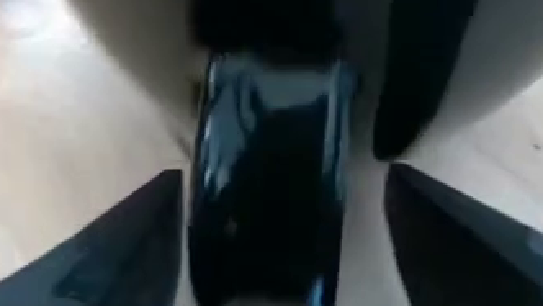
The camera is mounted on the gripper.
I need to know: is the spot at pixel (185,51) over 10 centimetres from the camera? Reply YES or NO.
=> NO
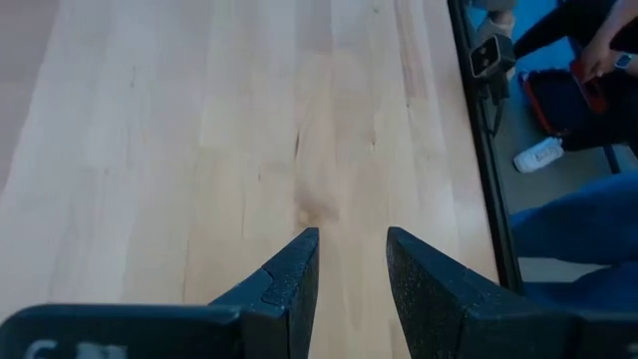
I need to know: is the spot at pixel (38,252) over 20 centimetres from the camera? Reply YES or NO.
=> YES
